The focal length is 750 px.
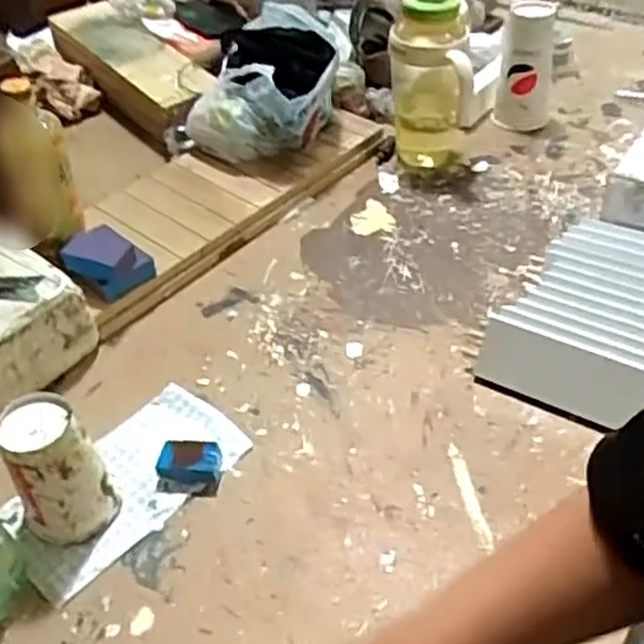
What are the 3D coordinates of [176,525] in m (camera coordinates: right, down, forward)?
(-0.133, 0.185, 0.685)

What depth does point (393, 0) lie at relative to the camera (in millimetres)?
1578

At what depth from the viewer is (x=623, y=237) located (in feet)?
2.795

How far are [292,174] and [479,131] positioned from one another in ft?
1.063

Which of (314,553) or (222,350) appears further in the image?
(222,350)

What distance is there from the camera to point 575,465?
0.691 meters

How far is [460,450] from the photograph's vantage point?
28.32 inches

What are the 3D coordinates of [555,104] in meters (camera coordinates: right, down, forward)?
(0.398, -0.371, 1.286)

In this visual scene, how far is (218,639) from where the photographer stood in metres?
0.597

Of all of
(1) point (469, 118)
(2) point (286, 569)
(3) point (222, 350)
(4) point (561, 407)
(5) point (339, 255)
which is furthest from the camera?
(1) point (469, 118)

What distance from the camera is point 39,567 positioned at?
0.663m

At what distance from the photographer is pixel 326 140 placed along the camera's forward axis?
115.8 centimetres

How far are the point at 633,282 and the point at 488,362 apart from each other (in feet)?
0.594

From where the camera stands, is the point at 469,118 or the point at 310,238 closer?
the point at 310,238

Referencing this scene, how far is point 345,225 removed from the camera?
3.407 feet

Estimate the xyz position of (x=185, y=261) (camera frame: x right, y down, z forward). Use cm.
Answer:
(-16.7, -7.3, 93.0)

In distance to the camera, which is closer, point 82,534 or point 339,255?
point 82,534

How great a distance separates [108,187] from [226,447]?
55.5 cm

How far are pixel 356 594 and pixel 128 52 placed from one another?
3.364 feet

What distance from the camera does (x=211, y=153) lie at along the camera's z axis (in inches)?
44.24

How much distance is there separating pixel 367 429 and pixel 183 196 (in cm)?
46.8

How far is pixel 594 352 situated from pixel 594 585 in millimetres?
356

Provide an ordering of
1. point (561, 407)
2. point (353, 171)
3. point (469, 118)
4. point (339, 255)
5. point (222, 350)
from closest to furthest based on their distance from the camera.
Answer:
point (561, 407), point (222, 350), point (339, 255), point (353, 171), point (469, 118)
